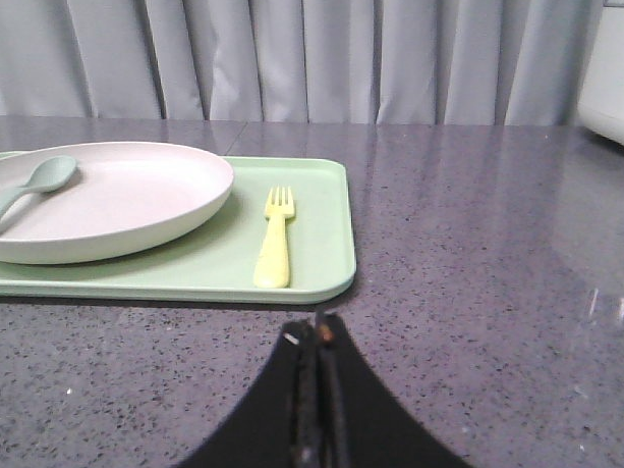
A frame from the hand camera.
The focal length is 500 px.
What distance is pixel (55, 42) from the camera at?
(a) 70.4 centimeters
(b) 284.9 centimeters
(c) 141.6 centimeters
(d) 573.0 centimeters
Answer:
(a)
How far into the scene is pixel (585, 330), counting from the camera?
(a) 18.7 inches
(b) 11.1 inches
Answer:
(b)
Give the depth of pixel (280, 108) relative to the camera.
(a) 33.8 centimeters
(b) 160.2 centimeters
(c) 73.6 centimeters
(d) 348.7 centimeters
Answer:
(c)
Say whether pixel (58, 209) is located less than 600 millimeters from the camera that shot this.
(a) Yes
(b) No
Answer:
(a)
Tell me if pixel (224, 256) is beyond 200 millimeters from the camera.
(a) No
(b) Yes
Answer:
(b)
